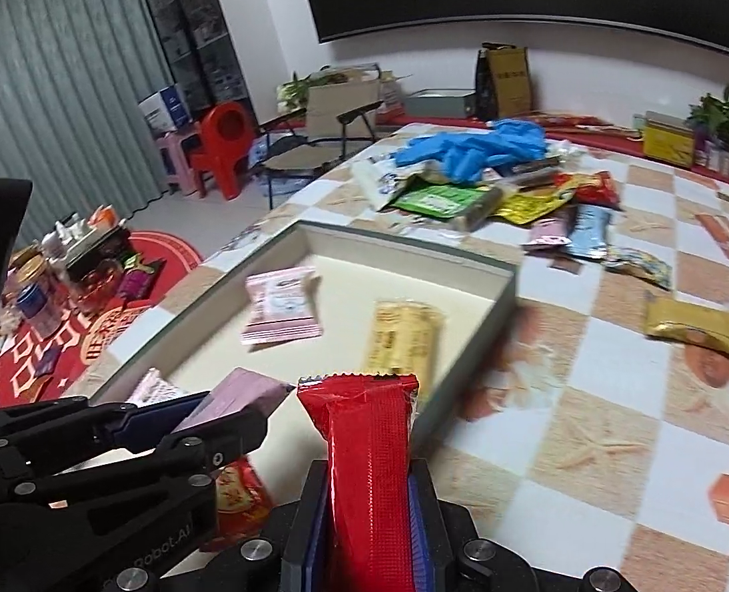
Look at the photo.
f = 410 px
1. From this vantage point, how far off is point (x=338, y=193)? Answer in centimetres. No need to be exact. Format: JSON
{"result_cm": 43}
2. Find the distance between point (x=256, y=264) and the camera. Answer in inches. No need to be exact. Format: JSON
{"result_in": 12}
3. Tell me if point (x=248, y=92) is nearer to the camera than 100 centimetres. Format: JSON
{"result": false}
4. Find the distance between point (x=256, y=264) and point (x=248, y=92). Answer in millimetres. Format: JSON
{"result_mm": 2045}
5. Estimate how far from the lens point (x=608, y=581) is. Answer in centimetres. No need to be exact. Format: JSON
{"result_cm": 5}
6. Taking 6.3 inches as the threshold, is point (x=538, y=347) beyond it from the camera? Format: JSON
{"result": true}
